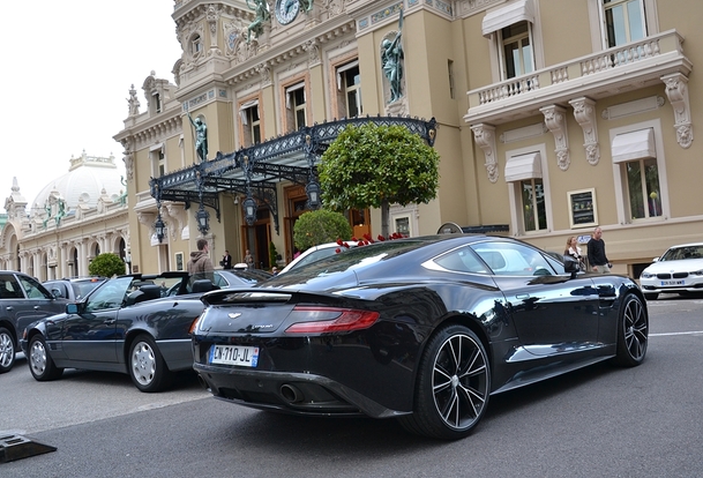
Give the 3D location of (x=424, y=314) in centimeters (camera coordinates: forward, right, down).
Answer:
(418, 47, 49)

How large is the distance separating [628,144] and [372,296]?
1552 centimetres

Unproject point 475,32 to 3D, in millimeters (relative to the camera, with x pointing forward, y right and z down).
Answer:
(21293, 4066, -6782)

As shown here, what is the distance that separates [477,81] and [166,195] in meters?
13.8

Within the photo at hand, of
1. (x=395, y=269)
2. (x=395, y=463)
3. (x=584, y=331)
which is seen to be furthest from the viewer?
(x=584, y=331)

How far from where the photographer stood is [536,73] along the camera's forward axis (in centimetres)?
1878

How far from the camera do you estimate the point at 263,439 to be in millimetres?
4686

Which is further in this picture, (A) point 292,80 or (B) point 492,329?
(A) point 292,80

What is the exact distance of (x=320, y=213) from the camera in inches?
686

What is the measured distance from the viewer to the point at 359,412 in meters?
3.94

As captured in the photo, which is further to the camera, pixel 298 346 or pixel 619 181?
pixel 619 181

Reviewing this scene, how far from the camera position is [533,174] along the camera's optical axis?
19.4 m

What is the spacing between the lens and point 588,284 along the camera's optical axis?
5721 mm

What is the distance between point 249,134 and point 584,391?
81.2 ft

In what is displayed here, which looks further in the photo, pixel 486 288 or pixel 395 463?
pixel 486 288

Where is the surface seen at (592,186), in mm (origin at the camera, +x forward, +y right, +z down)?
(18557, 6934, -1509)

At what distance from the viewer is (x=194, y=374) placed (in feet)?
25.5

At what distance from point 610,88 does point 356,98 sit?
9.71m

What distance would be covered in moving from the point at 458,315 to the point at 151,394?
14.0 ft

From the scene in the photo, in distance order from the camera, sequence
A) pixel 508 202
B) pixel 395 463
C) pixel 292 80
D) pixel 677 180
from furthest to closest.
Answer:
pixel 292 80 > pixel 508 202 > pixel 677 180 > pixel 395 463

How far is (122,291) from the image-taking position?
8.20 meters

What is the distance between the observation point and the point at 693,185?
54.9 feet

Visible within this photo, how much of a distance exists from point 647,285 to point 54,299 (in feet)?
40.6
